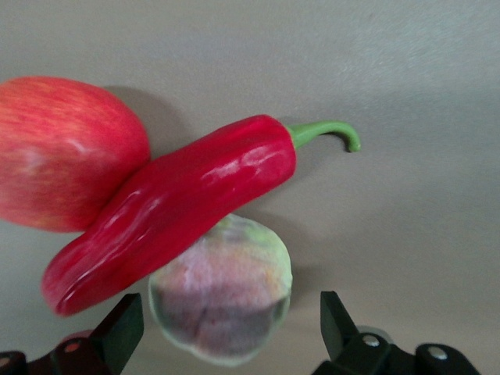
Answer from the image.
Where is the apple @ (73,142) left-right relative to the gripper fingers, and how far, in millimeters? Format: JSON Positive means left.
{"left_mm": 60}

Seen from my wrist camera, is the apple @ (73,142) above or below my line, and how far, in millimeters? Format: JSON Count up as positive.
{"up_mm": 83}

